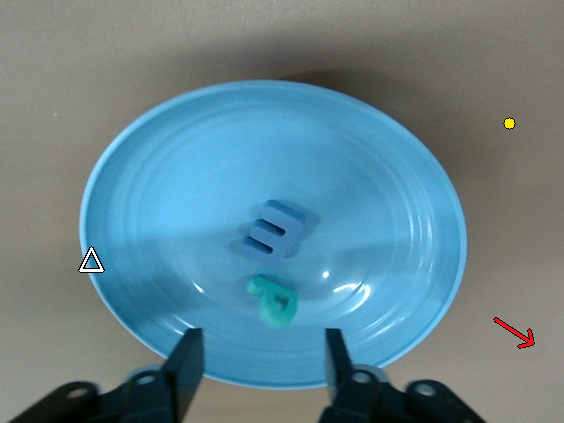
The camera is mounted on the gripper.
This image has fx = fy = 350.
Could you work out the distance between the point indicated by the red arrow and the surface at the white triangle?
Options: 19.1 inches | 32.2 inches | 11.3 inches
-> 11.3 inches
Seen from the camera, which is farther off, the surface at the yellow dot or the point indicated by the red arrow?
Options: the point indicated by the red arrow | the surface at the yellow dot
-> the point indicated by the red arrow
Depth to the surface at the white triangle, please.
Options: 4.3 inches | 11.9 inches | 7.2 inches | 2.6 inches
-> 7.2 inches
